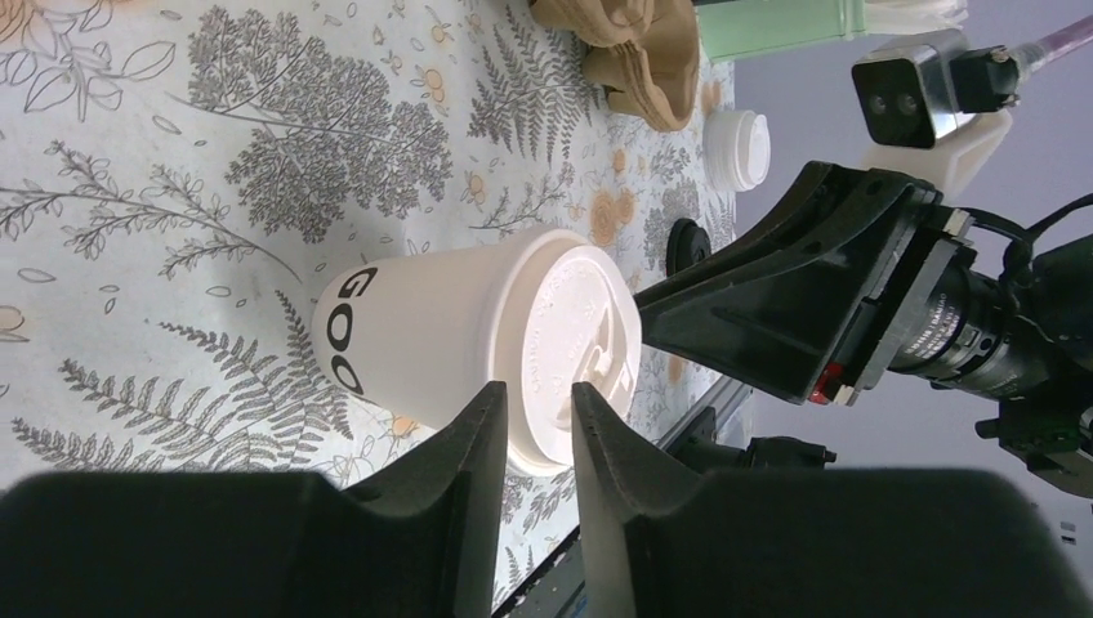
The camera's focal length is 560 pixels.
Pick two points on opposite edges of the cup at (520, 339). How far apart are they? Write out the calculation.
Physical span ≈ 12.6 cm
Edge pixels: (361, 266), (633, 392)
Span in pixels = sqrt((633 - 361)^2 + (392 - 266)^2) = 300 px
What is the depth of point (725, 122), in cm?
62.1
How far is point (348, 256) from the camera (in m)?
0.25
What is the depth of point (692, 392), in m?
0.65
